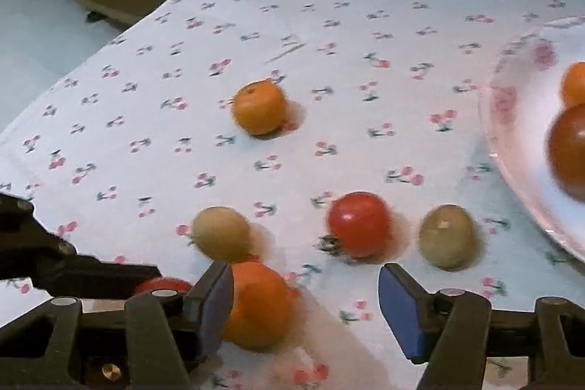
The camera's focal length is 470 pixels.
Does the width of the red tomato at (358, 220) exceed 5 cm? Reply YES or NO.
NO.
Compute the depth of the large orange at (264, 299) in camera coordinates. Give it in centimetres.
About 16.8 cm.
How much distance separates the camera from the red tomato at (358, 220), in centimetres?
About 19.0 cm.
